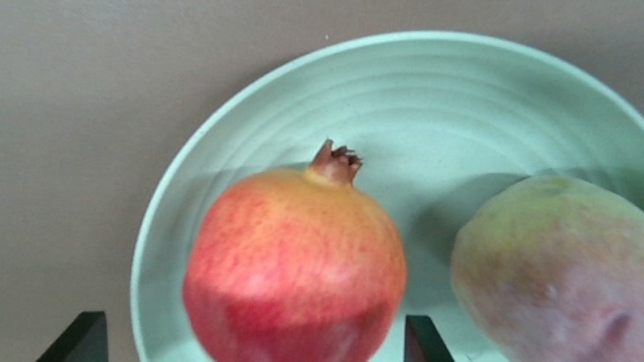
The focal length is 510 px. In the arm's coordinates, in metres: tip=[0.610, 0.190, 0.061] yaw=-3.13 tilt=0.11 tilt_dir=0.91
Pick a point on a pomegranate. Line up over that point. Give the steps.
Pomegranate: pixel (293, 278)
Going straight down, the gripper lands at: (260, 326)
Offset right in the image: about 0.011 m
Offset up in the image: about 0.022 m
Image right, in the arm's axes = (cos(yaw), sin(yaw)) = (cos(-3.13), sin(-3.13)) = (-1.000, -0.012)
Image up, in the arm's axes = (-sin(yaw), cos(yaw)) = (0.012, -1.000)
Move = offset right * image right + offset up * image up = 0.011 * (-1.000, -0.012) + 0.022 * (0.012, -1.000) = (-0.011, -0.022) m
Goal = tip + move = (0.610, 0.190) + (-0.011, -0.022) = (0.599, 0.168) m
Distance to move = sqrt((-0.011)^2 + (-0.022)^2) = 0.025 m
Lined up to begin with (within 0.02 m)? 0.025 >= 0.02, so no
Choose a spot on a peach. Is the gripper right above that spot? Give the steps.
Peach: pixel (576, 288)
Going straight down, the gripper lands at: (260, 326)
Offset right in the image: about 0.095 m
Offset up in the image: about 0.019 m
Image right, in the arm's axes = (cos(yaw), sin(yaw)) = (cos(-3.13), sin(-3.13)) = (-1.000, -0.012)
Image up, in the arm's axes = (-sin(yaw), cos(yaw)) = (0.012, -1.000)
Move = offset right * image right + offset up * image up = 0.095 * (-1.000, -0.012) + 0.019 * (0.012, -1.000) = (-0.095, -0.020) m
Goal = tip + move = (0.610, 0.190) + (-0.095, -0.020) = (0.515, 0.170) m
Distance to move = sqrt((-0.095)^2 + (-0.020)^2) = 0.097 m
Lined up (within 0.02 m)? 0.097 >= 0.02, so no
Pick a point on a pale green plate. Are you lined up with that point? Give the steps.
Pale green plate: pixel (498, 82)
Going straight down, the gripper lands at: (260, 326)
Offset right in the image: about 0.086 m
Offset up in the image: about 0.075 m
Image right, in the arm's axes = (cos(yaw), sin(yaw)) = (cos(-3.13), sin(-3.13)) = (-1.000, -0.012)
Image up, in the arm's axes = (-sin(yaw), cos(yaw)) = (0.012, -1.000)
Move = offset right * image right + offset up * image up = 0.086 * (-1.000, -0.012) + 0.075 * (0.012, -1.000) = (-0.085, -0.076) m
Goal = tip + move = (0.610, 0.190) + (-0.085, -0.076) = (0.525, 0.114) m
Distance to move = sqrt((-0.085)^2 + (-0.076)^2) = 0.114 m
Lined up (within 0.02 m)? 0.114 >= 0.02, so no
